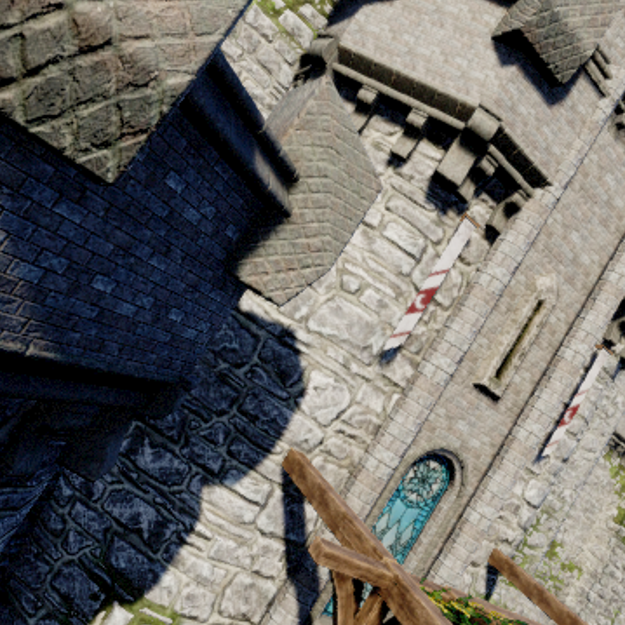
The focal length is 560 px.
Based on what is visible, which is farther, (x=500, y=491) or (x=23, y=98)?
(x=500, y=491)

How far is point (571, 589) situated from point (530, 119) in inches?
1243

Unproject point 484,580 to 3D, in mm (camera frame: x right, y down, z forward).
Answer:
(3890, 6000, 12065)

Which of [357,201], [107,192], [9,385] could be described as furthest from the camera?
[357,201]

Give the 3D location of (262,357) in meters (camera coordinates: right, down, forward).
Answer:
(-0.81, 0.79, 9.85)

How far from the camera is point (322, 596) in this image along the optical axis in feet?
33.8

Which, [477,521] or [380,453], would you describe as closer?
[380,453]

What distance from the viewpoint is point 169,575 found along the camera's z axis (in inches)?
372

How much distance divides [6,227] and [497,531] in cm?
1153

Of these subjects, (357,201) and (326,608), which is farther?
(326,608)

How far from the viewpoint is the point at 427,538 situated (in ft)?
36.4

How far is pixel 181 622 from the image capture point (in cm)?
949

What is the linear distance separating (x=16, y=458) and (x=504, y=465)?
887 cm

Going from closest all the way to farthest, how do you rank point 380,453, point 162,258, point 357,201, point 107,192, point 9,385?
1. point 107,192
2. point 9,385
3. point 162,258
4. point 357,201
5. point 380,453

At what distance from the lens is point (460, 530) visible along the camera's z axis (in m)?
11.1

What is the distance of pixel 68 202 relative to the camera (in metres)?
3.89

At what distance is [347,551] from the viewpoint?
6.23 meters

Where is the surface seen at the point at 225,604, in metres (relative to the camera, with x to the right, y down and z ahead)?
(-1.41, 4.96, 9.74)

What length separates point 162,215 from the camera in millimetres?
4680

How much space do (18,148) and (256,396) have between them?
22.0 feet

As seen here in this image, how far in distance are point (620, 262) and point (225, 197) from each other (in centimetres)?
956

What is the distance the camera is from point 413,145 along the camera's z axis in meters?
9.80

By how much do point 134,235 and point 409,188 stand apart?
630cm
